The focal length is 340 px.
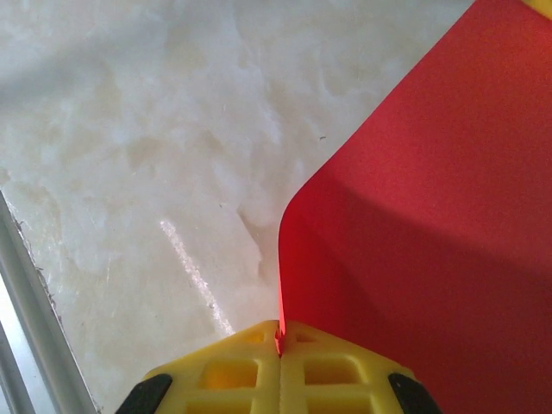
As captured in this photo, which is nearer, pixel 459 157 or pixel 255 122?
pixel 459 157

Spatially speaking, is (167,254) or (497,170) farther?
(167,254)

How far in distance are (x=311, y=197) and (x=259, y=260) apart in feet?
0.09

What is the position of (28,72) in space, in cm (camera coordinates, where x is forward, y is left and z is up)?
(15.7, 11.6, 6.5)

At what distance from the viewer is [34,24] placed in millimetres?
161

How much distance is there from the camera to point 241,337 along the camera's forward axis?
0.08 m

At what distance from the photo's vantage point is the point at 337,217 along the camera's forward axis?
103mm

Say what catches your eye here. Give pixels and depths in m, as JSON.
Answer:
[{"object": "rail", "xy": [34, 319], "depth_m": 0.133}, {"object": "sheet", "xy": [431, 216], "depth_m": 0.097}]

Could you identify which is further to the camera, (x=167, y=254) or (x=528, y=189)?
(x=167, y=254)

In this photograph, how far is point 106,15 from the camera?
15.1 centimetres

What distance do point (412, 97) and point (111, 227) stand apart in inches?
4.69

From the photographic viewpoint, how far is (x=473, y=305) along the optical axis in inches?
3.66

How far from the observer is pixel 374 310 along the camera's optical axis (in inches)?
3.80

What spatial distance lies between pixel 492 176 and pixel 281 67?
0.08 metres

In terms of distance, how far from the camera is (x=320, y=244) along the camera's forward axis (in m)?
0.10

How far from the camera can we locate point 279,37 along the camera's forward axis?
128 mm

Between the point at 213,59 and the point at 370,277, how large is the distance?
0.10 m

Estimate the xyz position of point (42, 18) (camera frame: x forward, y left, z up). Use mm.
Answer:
(161, 112, 92)
